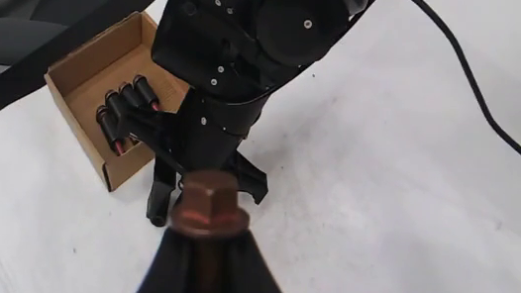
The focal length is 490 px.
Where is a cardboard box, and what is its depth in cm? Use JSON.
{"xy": [117, 55], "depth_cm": 57.9}
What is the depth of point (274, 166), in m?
0.488
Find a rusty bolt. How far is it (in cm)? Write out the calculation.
Position in the image: (209, 212)
Endpoints: (209, 170), (209, 237)
Apparent size = 237 - 170 = 67 px
Physical size ≈ 1.4 cm
Distance from the camera = focal length * physical size / apparent size = 490 * 1.4 / 67 = 10.2 cm
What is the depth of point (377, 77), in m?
0.554
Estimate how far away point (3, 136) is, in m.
0.536
